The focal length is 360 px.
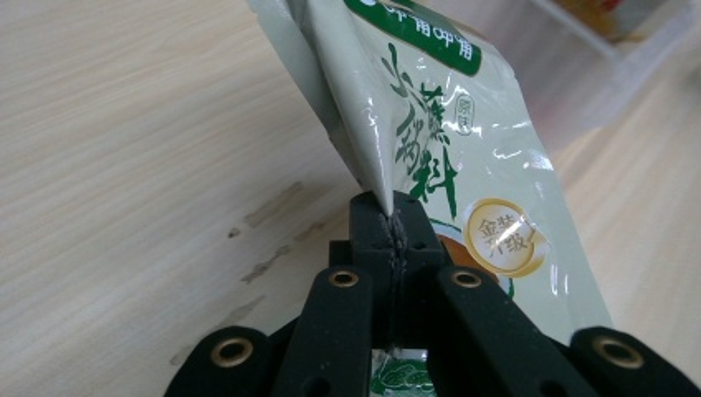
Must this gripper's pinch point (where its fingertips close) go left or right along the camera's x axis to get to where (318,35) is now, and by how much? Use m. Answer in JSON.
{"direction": "left", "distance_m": 0.018}

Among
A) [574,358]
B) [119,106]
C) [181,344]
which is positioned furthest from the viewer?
[119,106]

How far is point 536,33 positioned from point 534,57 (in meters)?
0.014

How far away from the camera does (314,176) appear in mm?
209

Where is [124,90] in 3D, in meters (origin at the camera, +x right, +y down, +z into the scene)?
(-0.133, -0.064, 0.210)

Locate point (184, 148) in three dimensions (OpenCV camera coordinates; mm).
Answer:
(-93, -29, 201)

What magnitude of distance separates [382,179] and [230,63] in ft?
0.602

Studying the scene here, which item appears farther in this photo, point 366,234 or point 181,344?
point 181,344

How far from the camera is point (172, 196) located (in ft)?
0.614

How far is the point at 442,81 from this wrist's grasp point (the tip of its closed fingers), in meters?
0.067

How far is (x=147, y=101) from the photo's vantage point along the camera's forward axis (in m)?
0.209

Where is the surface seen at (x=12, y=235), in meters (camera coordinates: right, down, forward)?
(-0.155, 0.017, 0.163)

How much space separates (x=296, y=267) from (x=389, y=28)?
0.389 ft

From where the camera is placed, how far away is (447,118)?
142mm

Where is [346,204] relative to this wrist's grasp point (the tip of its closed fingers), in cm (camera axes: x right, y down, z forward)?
(-1.2, -0.4, 9.3)

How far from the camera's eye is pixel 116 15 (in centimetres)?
23.3

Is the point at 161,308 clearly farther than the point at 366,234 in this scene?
Yes

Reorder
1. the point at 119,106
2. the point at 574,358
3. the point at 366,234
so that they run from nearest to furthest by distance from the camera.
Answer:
the point at 574,358 → the point at 366,234 → the point at 119,106

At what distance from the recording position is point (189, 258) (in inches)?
6.88

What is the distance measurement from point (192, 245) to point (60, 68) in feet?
0.450

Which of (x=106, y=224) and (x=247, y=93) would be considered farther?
(x=247, y=93)

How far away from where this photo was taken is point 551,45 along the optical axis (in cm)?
22.3

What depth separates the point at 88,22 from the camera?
0.226m

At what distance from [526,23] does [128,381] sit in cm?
28.7

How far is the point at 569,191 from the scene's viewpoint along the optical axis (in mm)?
248

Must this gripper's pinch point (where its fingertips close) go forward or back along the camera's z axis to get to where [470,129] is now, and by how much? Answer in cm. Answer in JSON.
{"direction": "forward", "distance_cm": 3.5}

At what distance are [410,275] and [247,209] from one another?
0.431 ft
